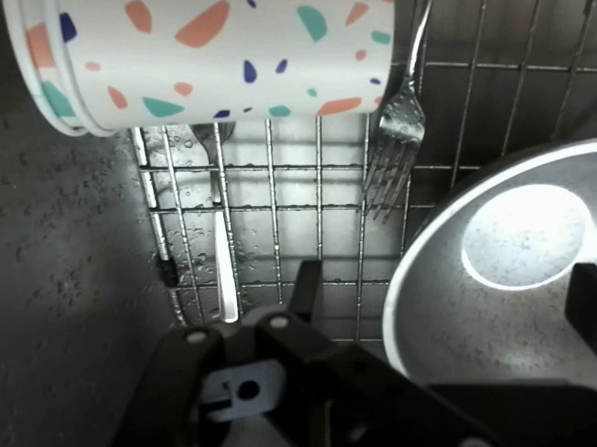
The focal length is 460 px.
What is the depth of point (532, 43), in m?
0.238
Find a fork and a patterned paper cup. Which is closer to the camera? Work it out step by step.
Fork: pixel (401, 121), depth: about 25.2 cm
Patterned paper cup: pixel (224, 59), depth: about 15.4 cm
Depths: 15.4 < 25.2
Closer: patterned paper cup
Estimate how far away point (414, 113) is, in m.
0.249
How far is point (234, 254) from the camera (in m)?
0.287
